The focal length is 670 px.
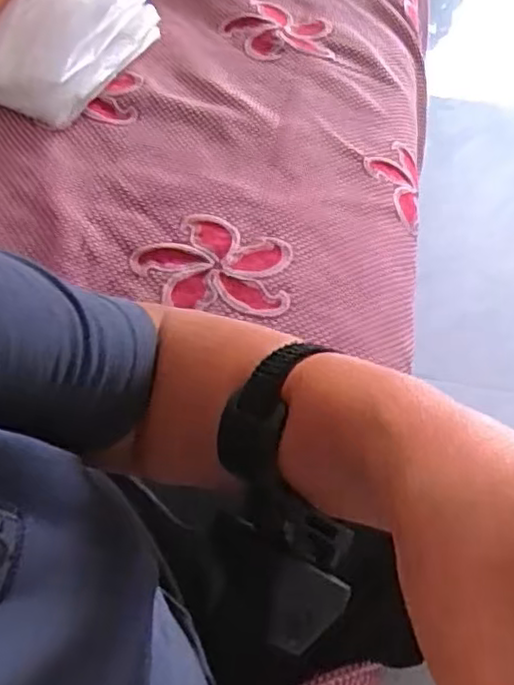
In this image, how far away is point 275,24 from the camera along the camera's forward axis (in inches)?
33.93

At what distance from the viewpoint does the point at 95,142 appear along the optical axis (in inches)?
29.59

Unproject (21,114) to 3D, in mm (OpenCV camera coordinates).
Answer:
(-265, -258, 752)

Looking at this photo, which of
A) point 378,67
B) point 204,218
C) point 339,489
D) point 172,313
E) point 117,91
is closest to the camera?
point 339,489

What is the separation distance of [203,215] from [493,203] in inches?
31.34

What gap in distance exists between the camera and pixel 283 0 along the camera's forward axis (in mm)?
907

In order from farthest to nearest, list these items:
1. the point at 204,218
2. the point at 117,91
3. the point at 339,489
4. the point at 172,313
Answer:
1. the point at 117,91
2. the point at 204,218
3. the point at 172,313
4. the point at 339,489

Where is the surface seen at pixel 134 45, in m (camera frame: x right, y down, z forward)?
(-0.153, -0.369, 0.813)

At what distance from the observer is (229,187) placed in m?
0.73

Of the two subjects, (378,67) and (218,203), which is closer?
(218,203)

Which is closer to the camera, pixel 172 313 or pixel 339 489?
pixel 339 489

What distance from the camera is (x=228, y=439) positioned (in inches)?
10.96

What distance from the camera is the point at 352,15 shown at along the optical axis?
0.92 metres

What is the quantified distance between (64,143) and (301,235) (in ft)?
0.95

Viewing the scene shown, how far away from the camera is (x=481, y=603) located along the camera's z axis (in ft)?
0.50

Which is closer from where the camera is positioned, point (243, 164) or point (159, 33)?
point (243, 164)

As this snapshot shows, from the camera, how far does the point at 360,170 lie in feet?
2.53

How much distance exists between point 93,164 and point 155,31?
0.750 feet

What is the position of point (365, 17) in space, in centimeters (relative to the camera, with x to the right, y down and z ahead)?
(15.7, -47.0, 92.5)

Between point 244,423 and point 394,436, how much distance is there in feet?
0.28

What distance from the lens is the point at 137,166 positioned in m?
0.74

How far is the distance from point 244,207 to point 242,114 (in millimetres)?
140

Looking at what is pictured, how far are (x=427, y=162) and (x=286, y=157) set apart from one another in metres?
0.67
